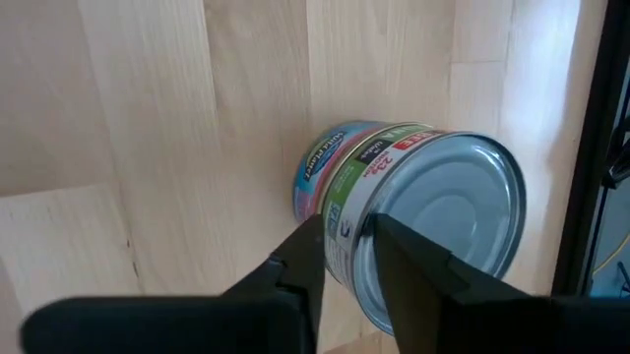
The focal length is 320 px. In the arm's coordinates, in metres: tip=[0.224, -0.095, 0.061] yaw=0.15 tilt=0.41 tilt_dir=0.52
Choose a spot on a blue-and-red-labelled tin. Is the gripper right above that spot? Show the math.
Blue-and-red-labelled tin: pixel (333, 146)
Spot straight below the gripper: (333, 220)
Offset right in the image ≈ 0.015 m
Offset up in the image ≈ 0.022 m
Image right, in the arm's axes = (cos(yaw), sin(yaw)) = (cos(0.15), sin(0.15)) = (0.989, 0.149)
Image up, in the arm's axes = (-sin(yaw), cos(yaw)) = (-0.149, 0.989)
Move = offset right × image right + offset up × image up = 0.015 × (0.989, 0.149) + 0.022 × (-0.149, 0.989) = (0.012, 0.024) m
New position = tip + move = (0.224, -0.095) + (0.012, 0.024) = (0.236, -0.071) m
Length of the move = √(0.012² + 0.024²) = 0.027 m
Lined up (within 0.02 m)? 0.027 ≥ 0.02, so no
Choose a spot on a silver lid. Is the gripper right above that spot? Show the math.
Silver lid: pixel (451, 192)
Spot straight below the gripper: (333, 220)
Offset right in the image ≈ 0.045 m
Offset up in the image ≈ 0.008 m
Image right, in the arm's axes = (cos(yaw), sin(yaw)) = (cos(0.15), sin(0.15)) = (0.989, 0.149)
Image up, in the arm's axes = (-sin(yaw), cos(yaw)) = (-0.149, 0.989)
Move = offset right × image right + offset up × image up = 0.045 × (0.989, 0.149) + 0.008 × (-0.149, 0.989) = (0.043, 0.015) m
New position = tip + move = (0.224, -0.095) + (0.043, 0.015) = (0.267, -0.080) m
Length of the move = √(0.043² + 0.015²) = 0.046 m
Lined up (within 0.02 m)? 0.046 ≥ 0.02, so no
